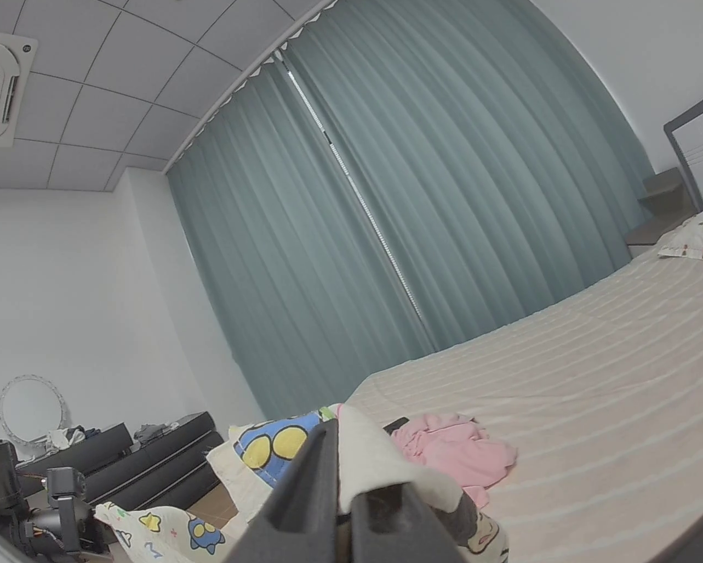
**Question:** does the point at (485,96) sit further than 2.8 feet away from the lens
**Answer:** Yes.

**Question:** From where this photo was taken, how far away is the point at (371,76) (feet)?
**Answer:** 5.2

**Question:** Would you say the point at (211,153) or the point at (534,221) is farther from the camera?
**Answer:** point at (211,153)

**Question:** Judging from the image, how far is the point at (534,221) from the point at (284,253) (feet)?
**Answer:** 5.3

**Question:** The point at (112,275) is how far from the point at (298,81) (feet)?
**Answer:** 7.5

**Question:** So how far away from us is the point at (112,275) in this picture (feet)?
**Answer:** 6.6

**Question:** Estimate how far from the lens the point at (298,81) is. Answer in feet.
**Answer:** 5.9

